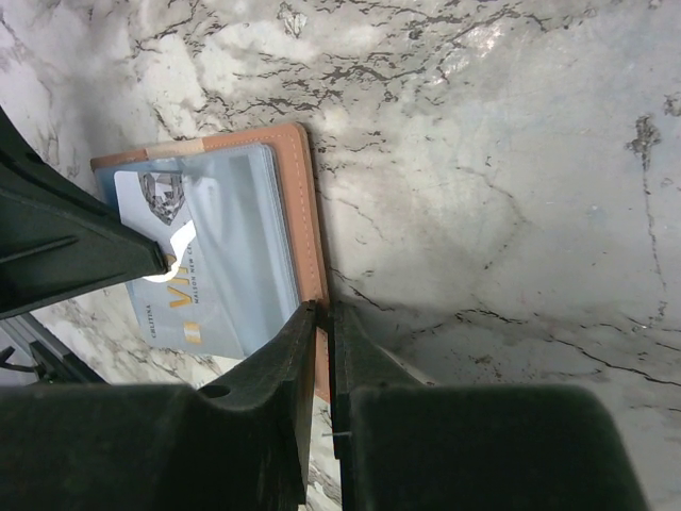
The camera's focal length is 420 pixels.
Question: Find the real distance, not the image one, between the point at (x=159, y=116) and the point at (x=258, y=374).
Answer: About 5.9 inches apart.

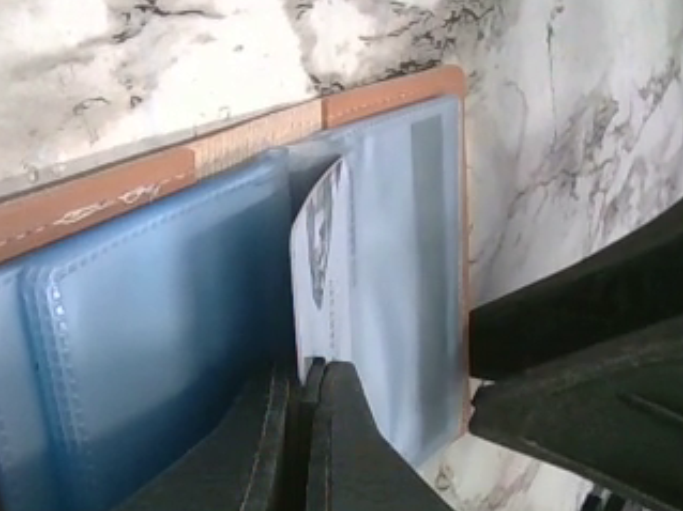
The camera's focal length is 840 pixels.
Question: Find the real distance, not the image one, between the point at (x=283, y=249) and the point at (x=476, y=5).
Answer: About 4.4 inches apart.

